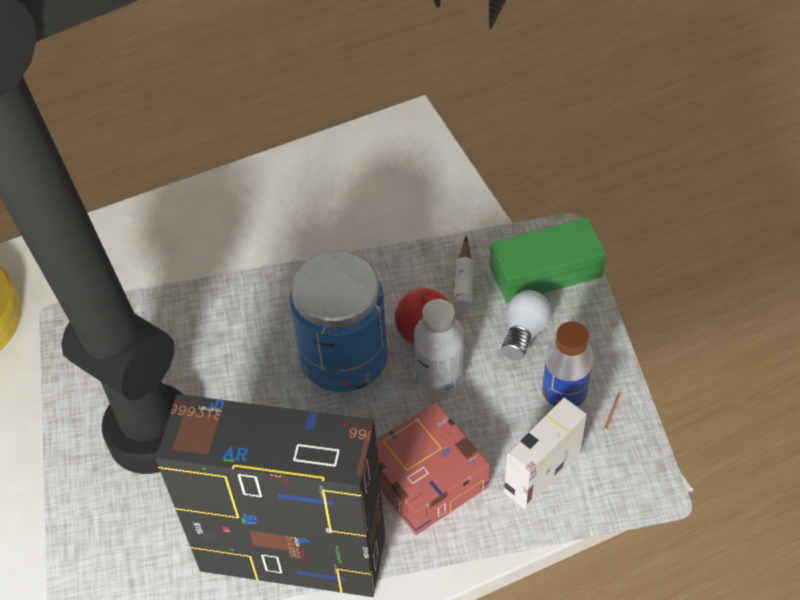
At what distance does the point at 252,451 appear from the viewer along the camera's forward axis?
94.9cm

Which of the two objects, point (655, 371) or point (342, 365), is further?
point (655, 371)

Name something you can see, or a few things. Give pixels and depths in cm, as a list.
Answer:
- box (544, 453): 109.3 cm

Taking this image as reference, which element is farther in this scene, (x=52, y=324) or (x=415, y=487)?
(x=52, y=324)

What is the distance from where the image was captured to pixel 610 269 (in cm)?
207.7

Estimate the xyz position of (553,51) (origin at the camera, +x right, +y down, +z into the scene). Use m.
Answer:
(0.302, -0.488, 2.401)

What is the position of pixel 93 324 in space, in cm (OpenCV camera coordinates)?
(-25.1, 2.0, 100.0)

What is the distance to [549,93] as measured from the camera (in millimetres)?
2332

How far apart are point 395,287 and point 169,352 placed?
0.303m

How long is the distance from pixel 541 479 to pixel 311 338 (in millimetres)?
252

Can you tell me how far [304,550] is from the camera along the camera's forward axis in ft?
3.410

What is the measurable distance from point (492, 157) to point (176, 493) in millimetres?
1362

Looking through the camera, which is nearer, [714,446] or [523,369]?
[523,369]

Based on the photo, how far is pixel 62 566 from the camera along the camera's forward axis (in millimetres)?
1126

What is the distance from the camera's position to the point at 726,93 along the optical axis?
231.7 centimetres

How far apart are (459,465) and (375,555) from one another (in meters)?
0.116

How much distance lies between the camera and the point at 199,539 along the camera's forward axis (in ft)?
3.473

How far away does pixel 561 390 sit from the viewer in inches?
45.88
